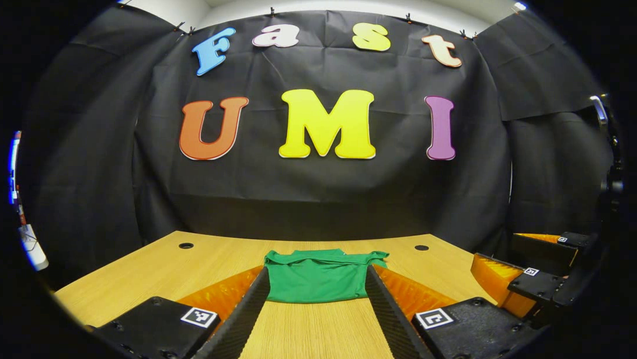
Could you work out the distance between the spot at <283, 123> and the folded green shirt near <320, 276>? -> approx 0.519 m
how far between the spot at <276, 85> and the spot at <236, 242> -> They're about 0.633 m apart.
What distance separates the spot at <429, 133> from the spot at <299, 92>? -> Just about 0.520 m.
How far off is the folded green shirt near <320, 276> from whoever took this picture? -> Roughly 0.385 m from the viewpoint.
How far off is the spot at <429, 133> from whoever took this picture? -> 0.622 m from the camera.
I'd like to know which is nearer the camera: the spot at <448, 287> or the spot at <236, 242>. -> The spot at <448, 287> sits closer.
